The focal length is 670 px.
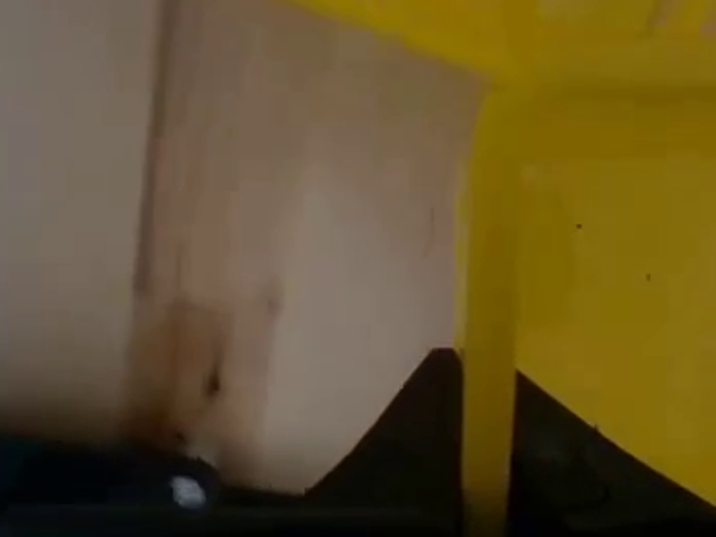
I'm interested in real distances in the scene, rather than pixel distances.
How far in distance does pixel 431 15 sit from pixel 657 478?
153mm

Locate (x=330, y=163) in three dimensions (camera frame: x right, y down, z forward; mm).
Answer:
(-8, -31, 200)

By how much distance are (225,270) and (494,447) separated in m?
0.149

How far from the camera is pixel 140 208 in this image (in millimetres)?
200

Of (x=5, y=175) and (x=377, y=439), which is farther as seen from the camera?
(x=5, y=175)

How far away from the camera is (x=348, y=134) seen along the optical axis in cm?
19.8

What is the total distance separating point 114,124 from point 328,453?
0.127 meters

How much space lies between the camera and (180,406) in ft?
0.732

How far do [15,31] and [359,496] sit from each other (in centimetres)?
17.2

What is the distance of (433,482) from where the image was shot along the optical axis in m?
0.064

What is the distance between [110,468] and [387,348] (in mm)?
94

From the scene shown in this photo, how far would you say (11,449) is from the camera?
0.675ft

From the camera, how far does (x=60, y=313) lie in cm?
20.9

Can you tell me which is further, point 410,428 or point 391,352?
point 391,352

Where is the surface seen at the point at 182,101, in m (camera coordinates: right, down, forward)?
(-0.049, -0.047, 0.191)

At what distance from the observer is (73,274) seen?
20.6 cm

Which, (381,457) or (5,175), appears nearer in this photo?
(381,457)

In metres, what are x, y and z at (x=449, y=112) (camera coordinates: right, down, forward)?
(0.028, -0.047, 0.198)

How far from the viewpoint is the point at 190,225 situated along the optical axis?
0.666 ft

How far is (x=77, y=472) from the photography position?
0.684 ft
